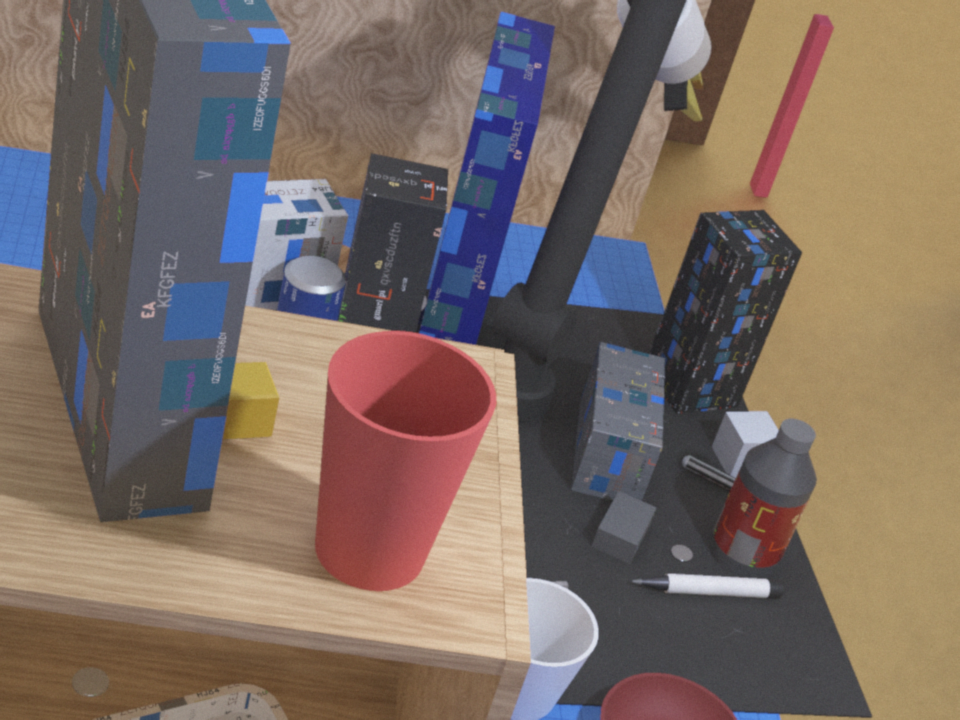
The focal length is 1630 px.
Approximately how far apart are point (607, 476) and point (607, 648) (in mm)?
183

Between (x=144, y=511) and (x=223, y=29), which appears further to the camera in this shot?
(x=144, y=511)

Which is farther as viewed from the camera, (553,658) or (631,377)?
(631,377)

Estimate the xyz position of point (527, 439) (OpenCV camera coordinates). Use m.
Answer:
(0.044, 0.073, 1.491)

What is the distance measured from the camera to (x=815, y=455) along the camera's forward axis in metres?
2.936

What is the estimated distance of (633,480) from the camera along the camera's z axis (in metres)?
1.433

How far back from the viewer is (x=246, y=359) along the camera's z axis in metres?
0.961

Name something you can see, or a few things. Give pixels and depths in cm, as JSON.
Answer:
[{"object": "box", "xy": [394, 243], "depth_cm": 137.4}]

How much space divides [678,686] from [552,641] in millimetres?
104

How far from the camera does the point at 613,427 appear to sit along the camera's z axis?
4.637 ft

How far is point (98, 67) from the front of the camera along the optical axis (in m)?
0.768

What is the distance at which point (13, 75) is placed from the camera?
1.726 m

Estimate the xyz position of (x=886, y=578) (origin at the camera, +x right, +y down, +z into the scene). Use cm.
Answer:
(67.7, 36.4, 271.0)

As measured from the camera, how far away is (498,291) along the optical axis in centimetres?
167.5

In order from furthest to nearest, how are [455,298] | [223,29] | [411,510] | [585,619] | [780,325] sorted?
1. [780,325]
2. [455,298]
3. [585,619]
4. [411,510]
5. [223,29]

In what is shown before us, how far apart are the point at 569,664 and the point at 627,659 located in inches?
5.42

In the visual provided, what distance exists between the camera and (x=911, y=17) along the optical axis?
15.489 ft

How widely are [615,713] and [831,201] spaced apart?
104.59 inches
